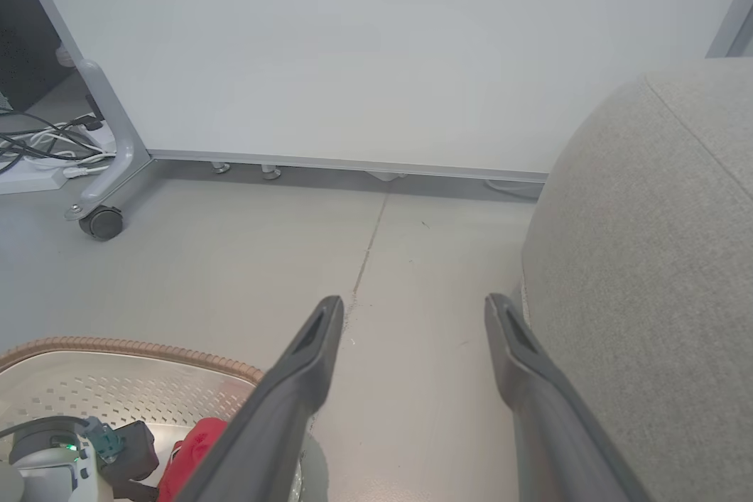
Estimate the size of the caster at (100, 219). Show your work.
Physical size ≈ 5.5 cm
Endpoints: (93, 210), (114, 237)
Size in pixels = √((114 - 93)² + (237 - 210)²) = 34 px
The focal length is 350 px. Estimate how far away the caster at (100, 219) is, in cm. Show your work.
Distance = focal length × physical size / size in pixels = 350 × 5.5 / 34 = 56.6 cm
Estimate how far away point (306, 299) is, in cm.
51.2
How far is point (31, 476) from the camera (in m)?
0.216
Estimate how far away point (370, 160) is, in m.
0.642
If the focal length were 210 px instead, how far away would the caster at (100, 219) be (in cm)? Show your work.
Distance = focal length × physical size / size in pixels = 210 × 5.5 / 34 = 34.0 cm
